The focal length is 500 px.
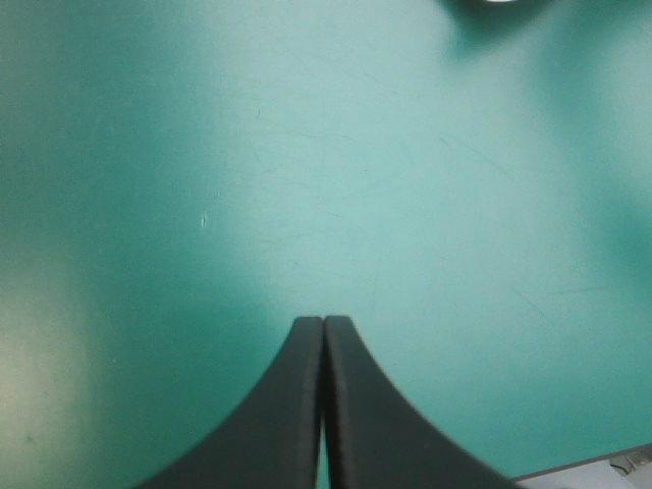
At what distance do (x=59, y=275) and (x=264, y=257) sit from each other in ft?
0.343

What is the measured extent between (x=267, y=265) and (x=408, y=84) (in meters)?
0.139

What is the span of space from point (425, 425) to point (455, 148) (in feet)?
0.825

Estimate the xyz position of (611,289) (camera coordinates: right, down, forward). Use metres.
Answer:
(0.174, 0.042, 0.306)

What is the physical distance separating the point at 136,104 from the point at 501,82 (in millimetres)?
220

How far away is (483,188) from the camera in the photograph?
0.998ft

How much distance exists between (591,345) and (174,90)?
0.283 metres

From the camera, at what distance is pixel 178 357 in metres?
0.264

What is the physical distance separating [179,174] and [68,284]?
0.080m

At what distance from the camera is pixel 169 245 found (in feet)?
0.892

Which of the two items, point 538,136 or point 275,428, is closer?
point 275,428

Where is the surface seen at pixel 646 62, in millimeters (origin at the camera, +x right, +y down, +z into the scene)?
(214, -103, 335)

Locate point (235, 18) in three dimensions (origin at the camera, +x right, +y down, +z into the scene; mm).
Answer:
(-50, -117, 294)

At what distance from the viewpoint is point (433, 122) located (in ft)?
1.005

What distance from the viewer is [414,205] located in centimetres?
29.6

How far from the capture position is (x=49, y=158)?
27.0 cm

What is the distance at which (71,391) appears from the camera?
0.835 feet

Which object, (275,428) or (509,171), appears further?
(509,171)

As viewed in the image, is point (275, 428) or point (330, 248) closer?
point (275, 428)

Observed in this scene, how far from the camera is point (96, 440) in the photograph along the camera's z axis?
253 mm

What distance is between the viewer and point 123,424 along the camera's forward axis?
0.838ft
